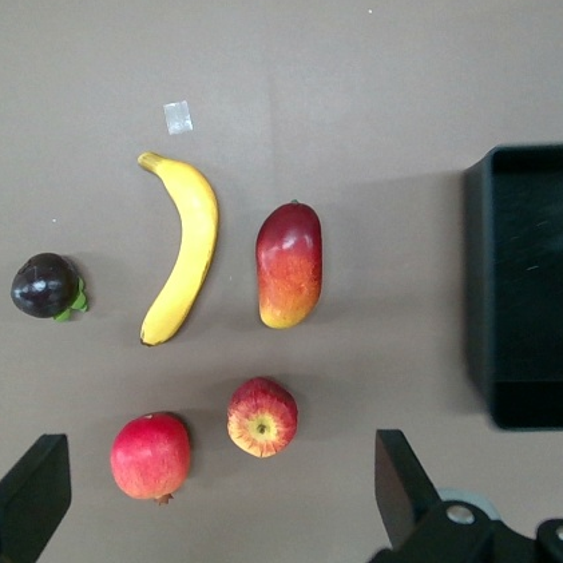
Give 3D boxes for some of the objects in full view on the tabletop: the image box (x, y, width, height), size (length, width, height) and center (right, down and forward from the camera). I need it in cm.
- red apple: [110, 413, 80, 91], [7.4, 7.0, 7.0], [-12.5, 16.4, 51.9] cm
- yellow banana: [138, 152, 80, 194], [18.5, 7.3, 3.3], [-10.0, -3.2, 50.5] cm

